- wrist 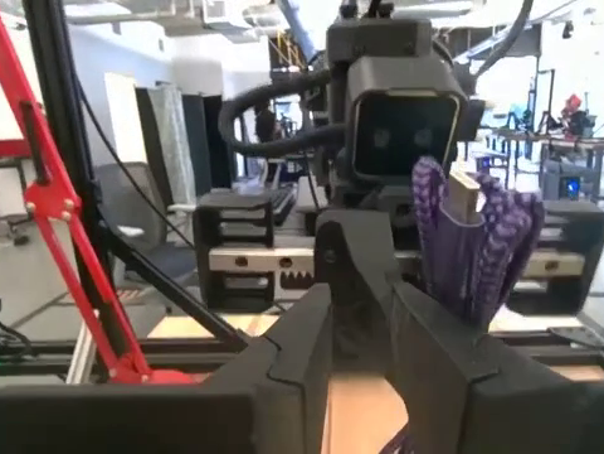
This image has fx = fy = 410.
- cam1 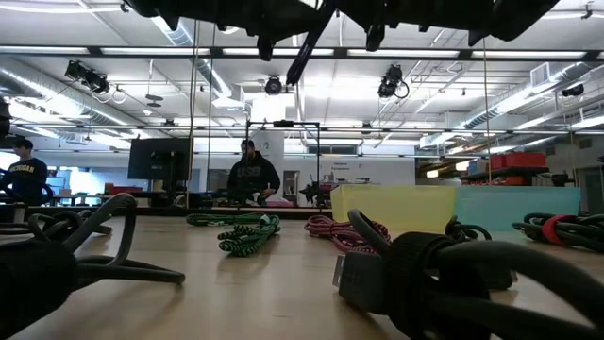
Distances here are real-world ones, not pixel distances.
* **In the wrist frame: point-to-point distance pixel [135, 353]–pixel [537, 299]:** 47 cm
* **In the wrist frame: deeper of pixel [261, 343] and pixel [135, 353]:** pixel [135, 353]
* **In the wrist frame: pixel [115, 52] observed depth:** 523 cm
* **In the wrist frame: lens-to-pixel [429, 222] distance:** 9 cm
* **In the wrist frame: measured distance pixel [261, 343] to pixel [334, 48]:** 19 cm
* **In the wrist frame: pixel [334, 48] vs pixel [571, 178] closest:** pixel [334, 48]
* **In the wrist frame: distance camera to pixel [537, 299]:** 19 cm
